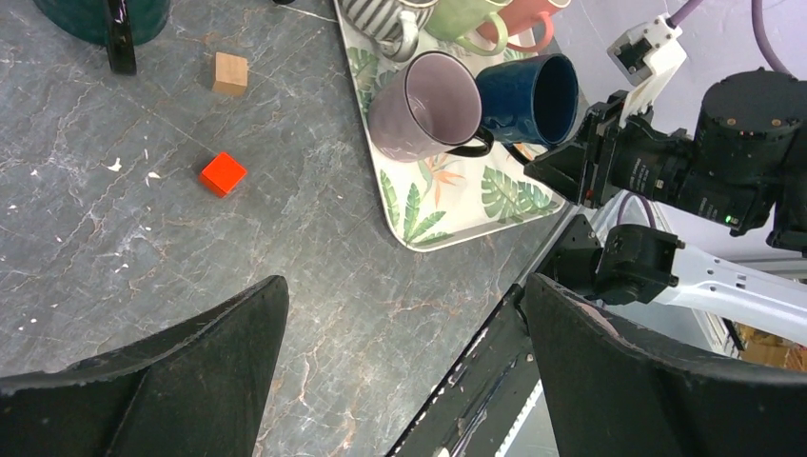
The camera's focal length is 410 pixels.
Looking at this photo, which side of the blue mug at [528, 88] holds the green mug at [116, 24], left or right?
left
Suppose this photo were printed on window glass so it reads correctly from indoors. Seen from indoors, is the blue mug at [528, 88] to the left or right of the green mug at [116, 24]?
right
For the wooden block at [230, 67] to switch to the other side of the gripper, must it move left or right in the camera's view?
right
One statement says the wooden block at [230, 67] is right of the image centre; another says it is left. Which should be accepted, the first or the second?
the second
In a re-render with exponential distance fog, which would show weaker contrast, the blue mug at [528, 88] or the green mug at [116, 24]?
the blue mug
